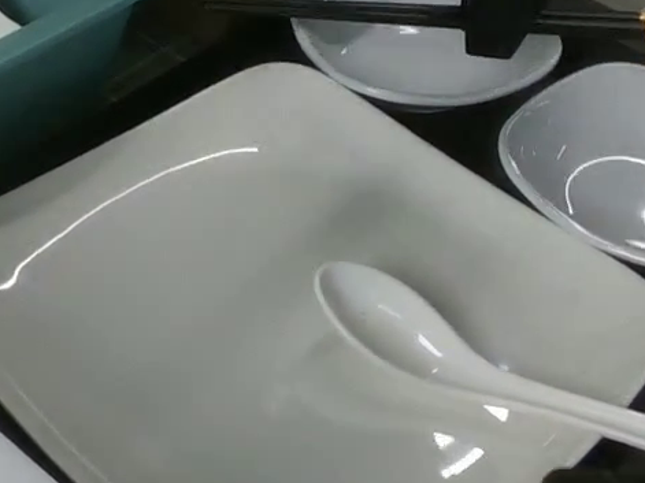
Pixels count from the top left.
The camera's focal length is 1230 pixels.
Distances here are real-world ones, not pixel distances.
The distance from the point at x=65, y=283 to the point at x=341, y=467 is 5.4 inches.
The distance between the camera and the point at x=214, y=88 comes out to 23.1 inches.
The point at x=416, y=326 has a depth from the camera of 19.6 inches.
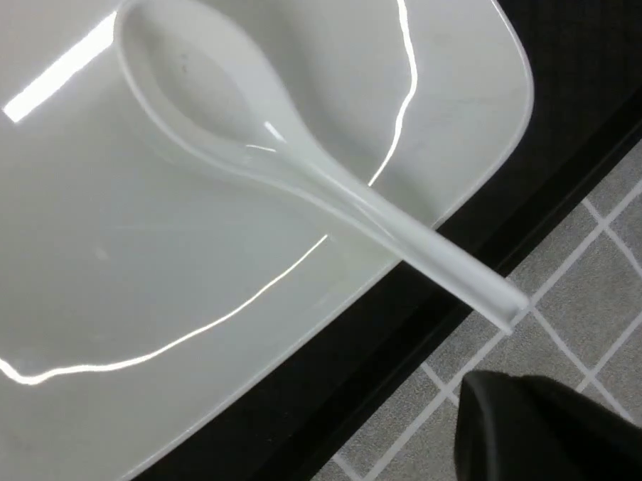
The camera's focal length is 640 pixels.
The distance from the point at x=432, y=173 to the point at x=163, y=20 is 4.0 inches.
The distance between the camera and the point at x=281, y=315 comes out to 8.5 inches.
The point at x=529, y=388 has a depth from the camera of 4.3 inches.
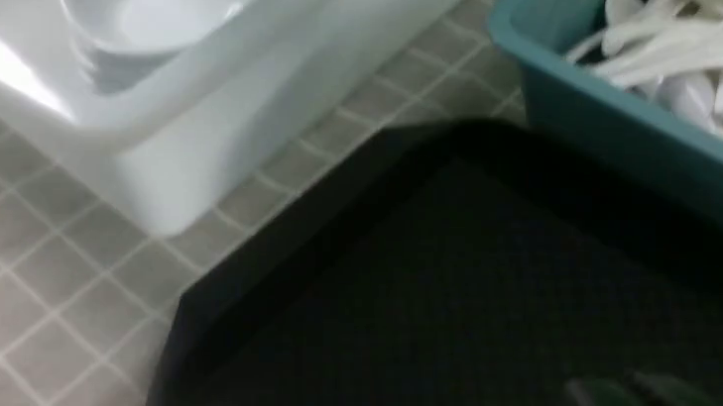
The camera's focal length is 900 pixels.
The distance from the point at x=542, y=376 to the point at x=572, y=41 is 9.2 inches.
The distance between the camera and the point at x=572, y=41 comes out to 23.6 inches.
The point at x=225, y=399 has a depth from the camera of 18.6 inches.
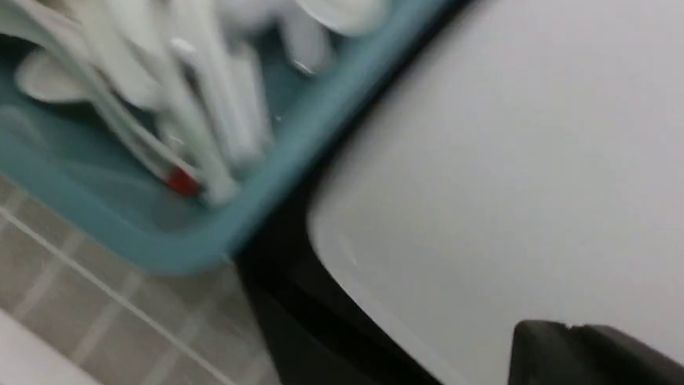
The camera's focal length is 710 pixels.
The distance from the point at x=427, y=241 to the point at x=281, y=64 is 4.2 inches.
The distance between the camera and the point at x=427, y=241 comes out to 13.0 inches.
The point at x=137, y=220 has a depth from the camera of 10.3 inches.
